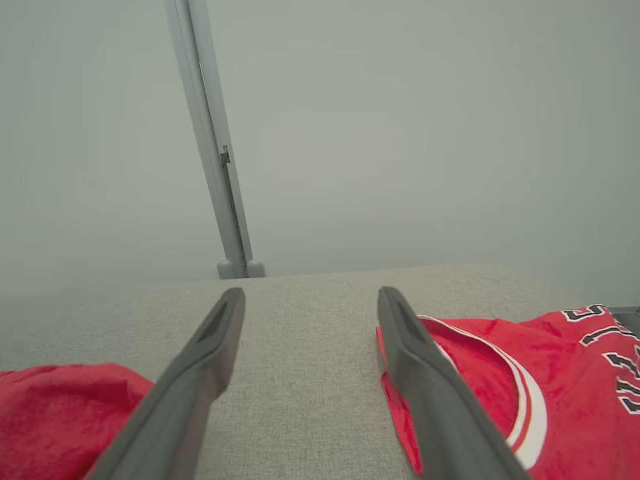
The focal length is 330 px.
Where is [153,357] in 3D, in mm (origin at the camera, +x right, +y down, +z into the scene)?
(-164, 114, 305)

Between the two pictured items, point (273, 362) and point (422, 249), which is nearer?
point (273, 362)

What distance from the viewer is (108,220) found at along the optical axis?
0.73m

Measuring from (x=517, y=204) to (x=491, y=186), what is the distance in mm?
76

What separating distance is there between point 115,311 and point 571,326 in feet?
1.59

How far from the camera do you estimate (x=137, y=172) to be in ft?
2.27

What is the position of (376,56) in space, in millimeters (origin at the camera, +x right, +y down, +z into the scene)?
(98, -322, 606)

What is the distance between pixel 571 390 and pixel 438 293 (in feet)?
0.60

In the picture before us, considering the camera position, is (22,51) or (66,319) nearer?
(66,319)

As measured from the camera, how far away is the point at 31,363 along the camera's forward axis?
1.007 ft

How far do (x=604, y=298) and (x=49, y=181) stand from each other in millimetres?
1329

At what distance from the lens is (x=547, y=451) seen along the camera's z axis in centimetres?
18.7

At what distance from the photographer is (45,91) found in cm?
62.0

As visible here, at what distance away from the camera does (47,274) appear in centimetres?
78.3

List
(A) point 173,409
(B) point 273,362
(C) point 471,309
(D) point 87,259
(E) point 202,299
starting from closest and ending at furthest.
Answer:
(A) point 173,409 → (B) point 273,362 → (C) point 471,309 → (E) point 202,299 → (D) point 87,259

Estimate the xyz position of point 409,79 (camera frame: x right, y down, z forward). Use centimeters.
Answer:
(15.9, -28.9, 62.2)

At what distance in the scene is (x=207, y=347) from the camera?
0.08m

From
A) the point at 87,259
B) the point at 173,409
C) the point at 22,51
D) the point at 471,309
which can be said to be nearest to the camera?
the point at 173,409

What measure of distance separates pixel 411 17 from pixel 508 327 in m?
0.54

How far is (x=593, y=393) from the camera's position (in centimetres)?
21.3

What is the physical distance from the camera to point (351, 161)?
68.1cm

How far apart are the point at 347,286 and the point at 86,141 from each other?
24.60 inches

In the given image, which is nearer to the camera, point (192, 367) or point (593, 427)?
point (192, 367)
